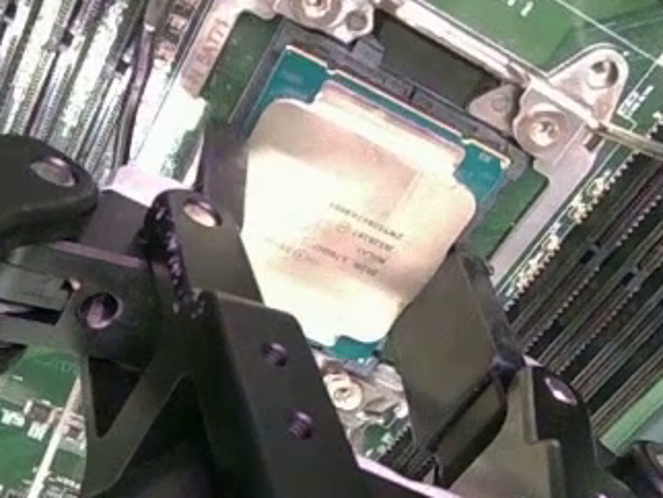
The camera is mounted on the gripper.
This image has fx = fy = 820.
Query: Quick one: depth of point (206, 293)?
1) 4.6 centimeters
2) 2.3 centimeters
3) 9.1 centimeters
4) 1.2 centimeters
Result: 3
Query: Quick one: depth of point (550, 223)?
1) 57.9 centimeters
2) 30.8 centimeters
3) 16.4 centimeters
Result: 3
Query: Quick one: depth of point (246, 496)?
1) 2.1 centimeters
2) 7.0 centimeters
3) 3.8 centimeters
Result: 2
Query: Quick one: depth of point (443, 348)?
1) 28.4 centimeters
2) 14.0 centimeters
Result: 2
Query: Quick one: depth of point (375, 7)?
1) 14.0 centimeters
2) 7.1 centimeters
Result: 1
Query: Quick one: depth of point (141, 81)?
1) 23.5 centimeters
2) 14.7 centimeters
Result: 2
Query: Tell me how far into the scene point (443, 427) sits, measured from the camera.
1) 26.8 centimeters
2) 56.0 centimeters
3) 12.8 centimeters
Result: 3
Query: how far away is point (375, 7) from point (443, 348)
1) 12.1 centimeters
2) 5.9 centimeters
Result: 2
